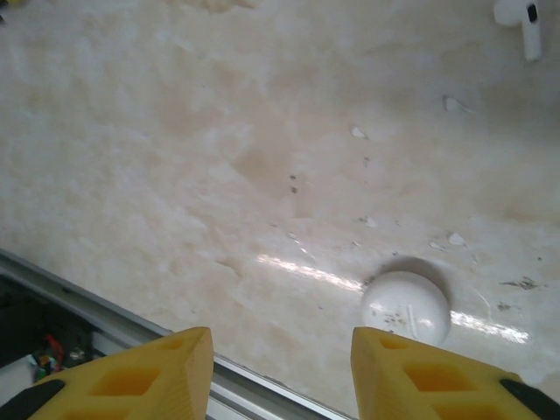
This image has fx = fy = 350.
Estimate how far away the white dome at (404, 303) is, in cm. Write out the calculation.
Physical size ≈ 4.8 cm
Edge pixels: (364, 291), (450, 317)
Size in pixels = √((450 - 364)² + (317 - 291)²) = 90 px
Depth = focal length × physical size / size in pixels = 350 × 4.8 / 90 = 18.7 cm
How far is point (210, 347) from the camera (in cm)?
9.1
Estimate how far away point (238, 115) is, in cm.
24.0
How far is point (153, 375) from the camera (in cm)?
6.9
